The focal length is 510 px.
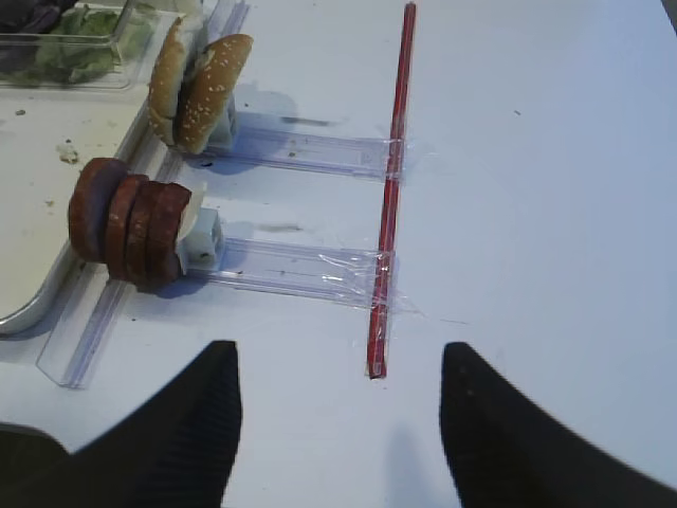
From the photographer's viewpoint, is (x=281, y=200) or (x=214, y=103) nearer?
(x=214, y=103)

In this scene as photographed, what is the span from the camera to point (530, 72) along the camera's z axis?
1.551ft

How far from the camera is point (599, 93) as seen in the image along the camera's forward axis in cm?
45.7

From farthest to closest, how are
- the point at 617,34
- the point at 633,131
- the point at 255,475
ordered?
the point at 617,34 → the point at 633,131 → the point at 255,475

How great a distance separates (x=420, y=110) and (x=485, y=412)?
0.38 m

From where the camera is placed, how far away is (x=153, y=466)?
0.07m

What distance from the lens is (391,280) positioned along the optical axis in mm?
336

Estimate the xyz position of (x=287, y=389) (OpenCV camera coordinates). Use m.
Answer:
(-0.031, 0.086, 0.291)

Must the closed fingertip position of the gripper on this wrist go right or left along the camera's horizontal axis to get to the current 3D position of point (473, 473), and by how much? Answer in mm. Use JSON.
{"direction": "right", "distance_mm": 24}

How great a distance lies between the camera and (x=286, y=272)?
33.7 centimetres

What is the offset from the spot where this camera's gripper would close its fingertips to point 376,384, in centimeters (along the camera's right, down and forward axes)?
(2.0, 5.1, 17.6)

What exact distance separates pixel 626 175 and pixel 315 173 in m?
0.24

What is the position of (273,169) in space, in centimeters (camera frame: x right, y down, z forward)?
(-5.2, -5.2, 39.1)

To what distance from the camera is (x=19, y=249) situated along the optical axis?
1.107ft

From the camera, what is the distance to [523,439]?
7.8cm

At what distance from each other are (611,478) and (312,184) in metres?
0.33

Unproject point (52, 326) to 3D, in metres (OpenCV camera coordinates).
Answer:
(-0.171, 0.052, 0.309)

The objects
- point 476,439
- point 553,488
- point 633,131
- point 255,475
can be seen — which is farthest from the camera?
point 633,131

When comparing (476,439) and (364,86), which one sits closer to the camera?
(476,439)

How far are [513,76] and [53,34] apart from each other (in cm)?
39.8

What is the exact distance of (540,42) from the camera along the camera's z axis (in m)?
0.50

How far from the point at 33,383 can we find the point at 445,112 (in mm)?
351

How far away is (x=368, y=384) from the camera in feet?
0.97

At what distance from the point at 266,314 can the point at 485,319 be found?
5.35 inches

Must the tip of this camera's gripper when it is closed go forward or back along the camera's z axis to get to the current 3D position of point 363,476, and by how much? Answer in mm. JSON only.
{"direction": "forward", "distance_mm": 147}

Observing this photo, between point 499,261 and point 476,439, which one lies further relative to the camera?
point 499,261

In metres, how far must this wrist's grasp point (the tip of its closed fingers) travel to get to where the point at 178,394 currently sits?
0.04
